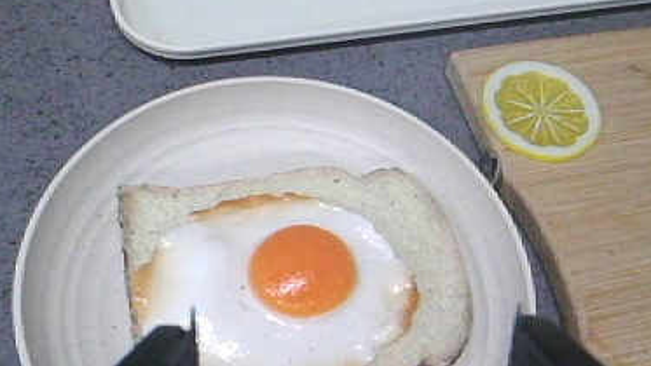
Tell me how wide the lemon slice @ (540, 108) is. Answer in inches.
2.2 inches
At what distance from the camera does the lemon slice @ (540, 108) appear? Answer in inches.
16.1 inches
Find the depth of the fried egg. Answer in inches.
12.8 inches
